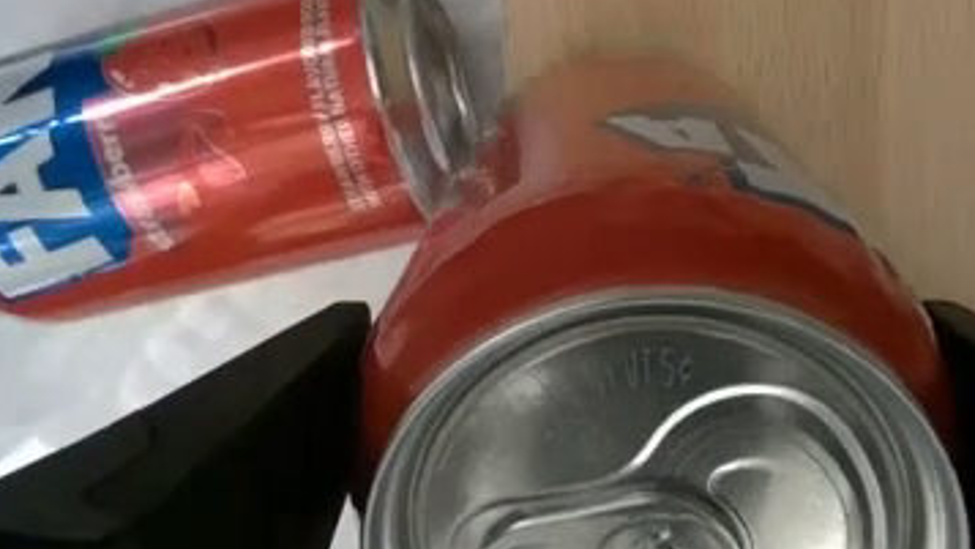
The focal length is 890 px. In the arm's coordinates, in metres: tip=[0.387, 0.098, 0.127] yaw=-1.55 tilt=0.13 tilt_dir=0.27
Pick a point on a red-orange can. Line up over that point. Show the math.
Red-orange can: pixel (665, 312)
Where the gripper would land: (630, 338)
Error right in the picture ≈ 0.001 m
Error up in the picture ≈ 0.015 m
Picture right, in the arm's axes = (cos(yaw), sin(yaw)) = (cos(-1.55), sin(-1.55)) = (0.021, -1.000)
Picture up, in the arm's axes = (-sin(yaw), cos(yaw)) = (1.000, 0.021)
Move = error right × picture right + error up × picture up = 0.001 × (0.021, -1.000) + 0.015 × (1.000, 0.021) = (0.015, -0.001) m
New position = tip + move = (0.387, 0.098) + (0.015, -0.001) = (0.402, 0.097) m
Distance to move = √(0.015² + (-0.001)²) = 0.015 m
Lined up before moving (within 0.02 m)? 0.015 < 0.02, so yes
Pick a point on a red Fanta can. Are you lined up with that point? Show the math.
Red Fanta can: pixel (173, 176)
Where the gripper would land: (630, 338)
Error right in the picture ≈ -0.089 m
Error up in the picture ≈ 0.006 m
Picture right, in the arm's axes = (cos(yaw), sin(yaw)) = (cos(-1.55), sin(-1.55)) = (0.021, -1.000)
Picture up, in the arm's axes = (-sin(yaw), cos(yaw)) = (1.000, 0.021)
Move = error right × picture right + error up × picture up = -0.089 × (0.021, -1.000) + 0.006 × (1.000, 0.021) = (0.004, 0.089) m
New position = tip + move = (0.387, 0.098) + (0.004, 0.089) = (0.391, 0.187) m
Distance to move = √(0.004² + 0.089²) = 0.089 m
Lined up (within 0.02 m)? 0.089 ≥ 0.02, so no
